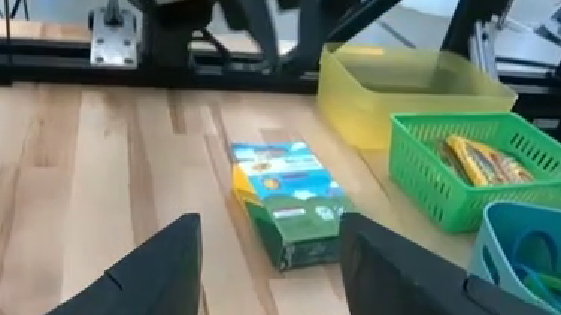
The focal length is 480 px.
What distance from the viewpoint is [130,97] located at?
0.490 metres

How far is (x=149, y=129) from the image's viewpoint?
44.9 cm

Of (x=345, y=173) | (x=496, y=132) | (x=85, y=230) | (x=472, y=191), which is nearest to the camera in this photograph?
(x=85, y=230)

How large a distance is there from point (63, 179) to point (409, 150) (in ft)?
0.950

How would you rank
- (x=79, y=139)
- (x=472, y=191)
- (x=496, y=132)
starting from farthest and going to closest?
1. (x=496, y=132)
2. (x=79, y=139)
3. (x=472, y=191)

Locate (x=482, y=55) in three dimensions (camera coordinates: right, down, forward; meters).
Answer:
(0.237, -0.121, 0.594)

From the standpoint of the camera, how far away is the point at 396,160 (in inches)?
17.81

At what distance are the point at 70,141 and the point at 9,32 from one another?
0.204 m

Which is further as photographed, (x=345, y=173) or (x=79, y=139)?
(x=345, y=173)

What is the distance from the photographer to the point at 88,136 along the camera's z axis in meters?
0.418

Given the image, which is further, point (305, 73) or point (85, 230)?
point (305, 73)

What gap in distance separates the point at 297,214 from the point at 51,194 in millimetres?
183

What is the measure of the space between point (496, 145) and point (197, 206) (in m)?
0.316

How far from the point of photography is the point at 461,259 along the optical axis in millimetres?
389

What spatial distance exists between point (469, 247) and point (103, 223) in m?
0.284

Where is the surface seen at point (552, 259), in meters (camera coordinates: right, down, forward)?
(0.185, 0.069, 0.352)

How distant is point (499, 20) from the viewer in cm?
59.4

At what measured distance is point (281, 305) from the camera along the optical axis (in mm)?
311

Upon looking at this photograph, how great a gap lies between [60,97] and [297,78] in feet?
0.866

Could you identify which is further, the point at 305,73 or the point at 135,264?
the point at 305,73

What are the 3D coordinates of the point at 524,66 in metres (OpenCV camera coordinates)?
(0.367, -0.139, 0.768)

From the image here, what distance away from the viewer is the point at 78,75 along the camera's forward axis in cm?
48.8

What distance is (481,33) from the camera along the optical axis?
59.4cm
